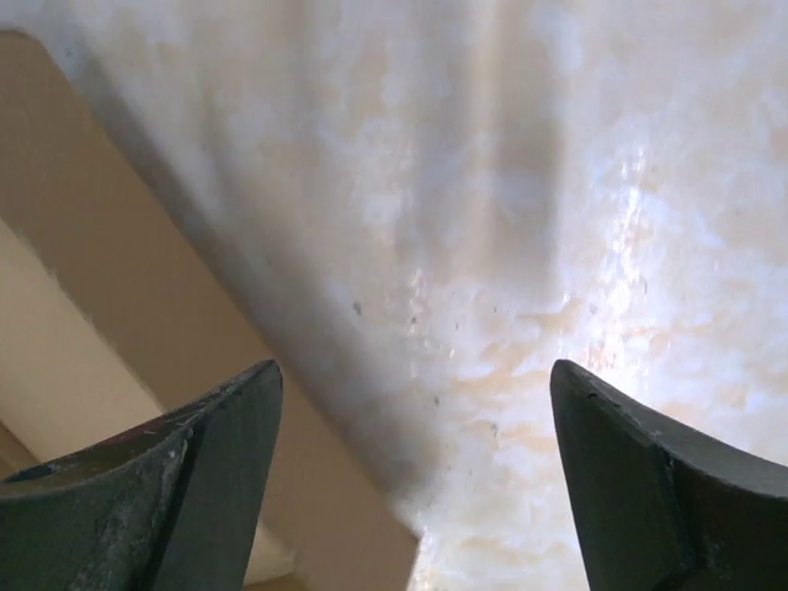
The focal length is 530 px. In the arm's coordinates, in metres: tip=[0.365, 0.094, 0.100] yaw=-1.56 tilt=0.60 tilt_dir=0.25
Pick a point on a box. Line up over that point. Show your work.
Box: pixel (101, 282)
Spot straight below the gripper: (451, 292)
Error right in the picture: about -0.115 m
Error up in the picture: about 0.015 m
Picture right, in the arm's axes = (cos(yaw), sin(yaw)) = (cos(-1.56), sin(-1.56)) = (0.011, -1.000)
Picture up, in the arm's axes = (-sin(yaw), cos(yaw)) = (1.000, 0.011)
Move = error right * picture right + error up * picture up = -0.115 * (0.011, -1.000) + 0.015 * (1.000, 0.011) = (0.014, 0.115) m
Target = tip + move = (0.365, 0.094) + (0.014, 0.115) = (0.379, 0.209) m
Length of the move = sqrt(0.014^2 + 0.115^2) = 0.116 m
Lined up to begin with (within 0.02 m)? 0.116 >= 0.02, so no
